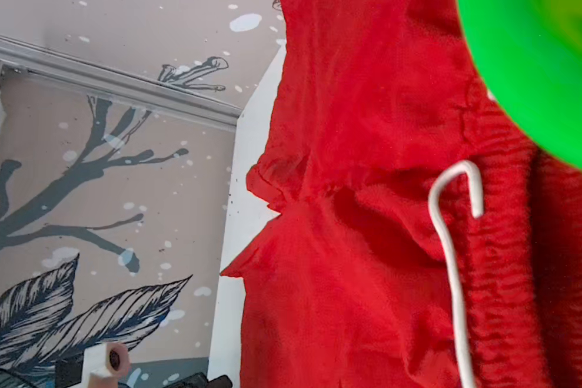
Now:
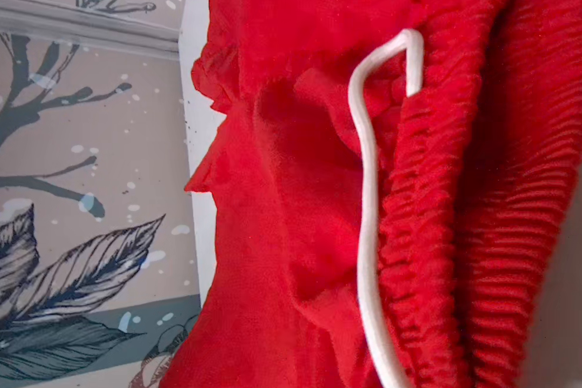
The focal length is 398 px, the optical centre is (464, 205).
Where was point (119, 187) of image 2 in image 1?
[157, 245]
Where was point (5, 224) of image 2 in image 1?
[51, 270]
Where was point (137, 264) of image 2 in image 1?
[157, 321]
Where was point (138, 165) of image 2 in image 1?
[178, 225]
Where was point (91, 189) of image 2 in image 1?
[132, 244]
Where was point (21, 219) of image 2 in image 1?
[65, 267]
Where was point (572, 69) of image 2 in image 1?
moved
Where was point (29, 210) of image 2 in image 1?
[74, 259]
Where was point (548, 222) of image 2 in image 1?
moved
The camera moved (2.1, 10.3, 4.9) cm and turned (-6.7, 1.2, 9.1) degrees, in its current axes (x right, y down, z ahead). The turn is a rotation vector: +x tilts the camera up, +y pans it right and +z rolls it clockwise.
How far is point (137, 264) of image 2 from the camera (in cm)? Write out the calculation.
In image 1: (157, 321)
Lens distortion: small, but non-square pixels can throw off triangulation
Depth ~ 67.0 cm
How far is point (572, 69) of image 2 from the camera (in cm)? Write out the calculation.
In image 1: it moved, so can't triangulate
Depth ~ 11.0 cm
